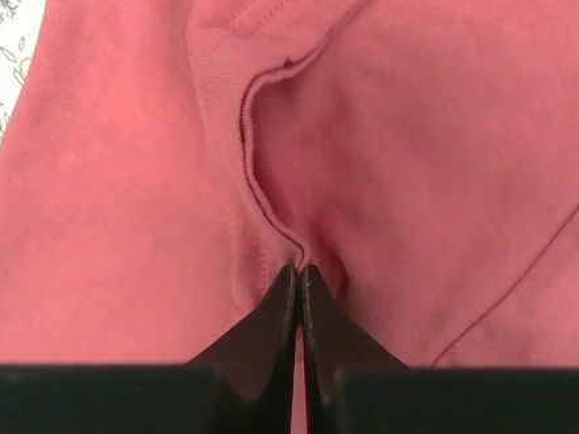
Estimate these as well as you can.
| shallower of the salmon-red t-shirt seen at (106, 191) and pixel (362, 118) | Pixel (362, 118) |
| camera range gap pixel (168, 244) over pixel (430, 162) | 3 cm |
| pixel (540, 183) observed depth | 14 cm |
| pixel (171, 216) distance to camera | 17 cm |
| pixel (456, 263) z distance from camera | 14 cm |
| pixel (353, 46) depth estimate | 15 cm |
